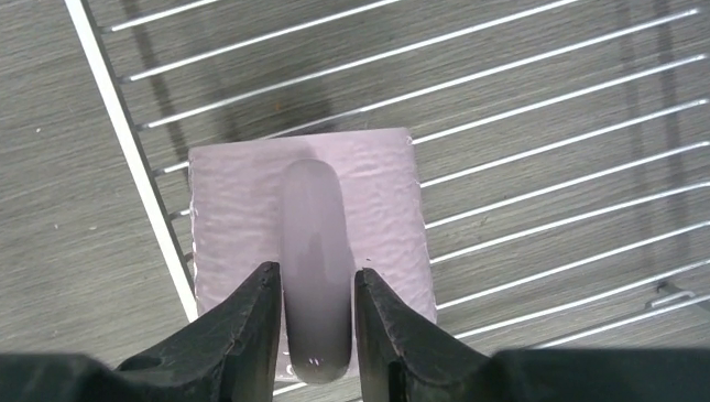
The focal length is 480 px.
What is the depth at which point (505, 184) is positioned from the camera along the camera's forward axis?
1.029ft

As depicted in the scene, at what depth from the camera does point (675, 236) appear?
0.341 m

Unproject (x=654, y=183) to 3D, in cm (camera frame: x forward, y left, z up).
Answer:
(32.9, -19.9, 1.1)

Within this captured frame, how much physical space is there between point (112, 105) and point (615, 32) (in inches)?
10.67

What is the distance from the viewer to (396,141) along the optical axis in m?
0.171

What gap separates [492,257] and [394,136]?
18.2 centimetres

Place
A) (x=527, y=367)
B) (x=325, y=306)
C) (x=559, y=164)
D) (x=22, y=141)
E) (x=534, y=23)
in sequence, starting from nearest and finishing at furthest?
1. (x=527, y=367)
2. (x=325, y=306)
3. (x=22, y=141)
4. (x=534, y=23)
5. (x=559, y=164)

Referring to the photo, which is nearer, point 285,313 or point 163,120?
point 285,313

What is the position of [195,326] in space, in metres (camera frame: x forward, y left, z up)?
(0.091, 0.032, -0.025)

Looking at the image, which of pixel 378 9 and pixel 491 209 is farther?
pixel 491 209

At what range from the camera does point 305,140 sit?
6.20 inches

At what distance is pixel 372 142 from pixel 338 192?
3.6 cm

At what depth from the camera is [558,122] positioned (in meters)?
0.310

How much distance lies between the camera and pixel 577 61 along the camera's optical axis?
30.4cm

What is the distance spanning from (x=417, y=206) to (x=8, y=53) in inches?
9.61

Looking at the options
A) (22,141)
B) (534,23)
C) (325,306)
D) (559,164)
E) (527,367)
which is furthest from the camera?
(559,164)

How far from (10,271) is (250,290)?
24.7 cm

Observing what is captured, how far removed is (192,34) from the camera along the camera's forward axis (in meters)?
0.267

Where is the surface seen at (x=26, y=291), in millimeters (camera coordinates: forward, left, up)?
(281, 205, -56)

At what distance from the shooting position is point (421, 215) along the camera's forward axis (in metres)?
0.176

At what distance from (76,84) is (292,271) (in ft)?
0.709

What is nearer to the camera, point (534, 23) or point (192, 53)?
point (192, 53)

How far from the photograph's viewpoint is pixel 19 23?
25.2 centimetres
